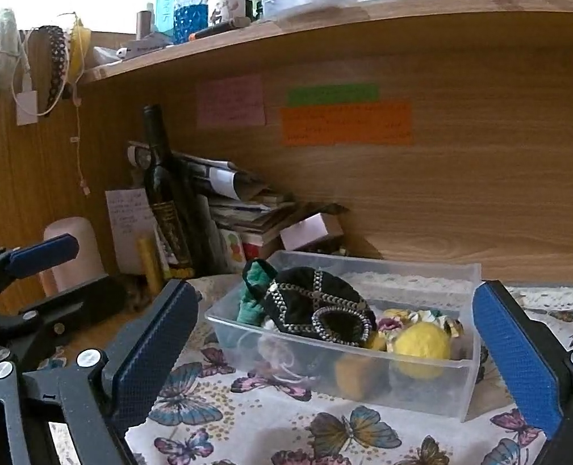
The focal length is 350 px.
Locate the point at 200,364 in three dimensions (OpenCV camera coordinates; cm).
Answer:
(-9.8, 14.9, 36.7)

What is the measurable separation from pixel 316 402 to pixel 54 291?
37.2 cm

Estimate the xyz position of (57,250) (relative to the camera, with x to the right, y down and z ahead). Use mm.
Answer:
(-162, 17, 209)

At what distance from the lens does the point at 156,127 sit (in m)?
0.439

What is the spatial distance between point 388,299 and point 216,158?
39.1cm

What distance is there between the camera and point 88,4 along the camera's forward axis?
27.07 inches

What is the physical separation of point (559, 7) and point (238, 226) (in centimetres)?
46.6

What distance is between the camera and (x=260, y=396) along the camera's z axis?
1.048 feet

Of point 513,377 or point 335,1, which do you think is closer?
point 513,377

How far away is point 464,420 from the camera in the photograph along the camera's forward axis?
24.7 centimetres

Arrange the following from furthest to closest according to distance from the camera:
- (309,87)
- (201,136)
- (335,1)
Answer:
1. (201,136)
2. (309,87)
3. (335,1)

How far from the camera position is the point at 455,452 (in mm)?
219

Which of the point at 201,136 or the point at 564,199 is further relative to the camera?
the point at 201,136

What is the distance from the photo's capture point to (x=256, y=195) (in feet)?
1.798

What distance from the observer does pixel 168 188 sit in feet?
1.494

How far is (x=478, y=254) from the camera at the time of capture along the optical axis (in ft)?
1.538

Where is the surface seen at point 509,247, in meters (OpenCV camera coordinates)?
(0.325, 0.031, 0.443)

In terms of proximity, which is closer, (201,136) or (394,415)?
(394,415)

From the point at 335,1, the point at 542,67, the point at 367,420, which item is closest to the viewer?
the point at 335,1

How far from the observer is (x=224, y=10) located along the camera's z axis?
0.324 meters

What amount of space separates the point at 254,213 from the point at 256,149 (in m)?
0.144

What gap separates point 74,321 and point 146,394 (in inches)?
2.71

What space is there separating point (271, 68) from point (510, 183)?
40.4 centimetres
